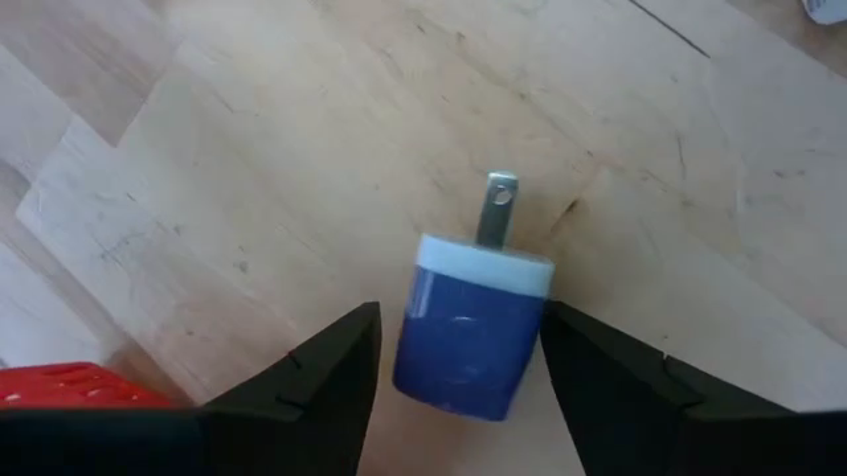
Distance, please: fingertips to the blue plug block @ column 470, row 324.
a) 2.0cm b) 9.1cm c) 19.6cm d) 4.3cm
a) 2.0cm
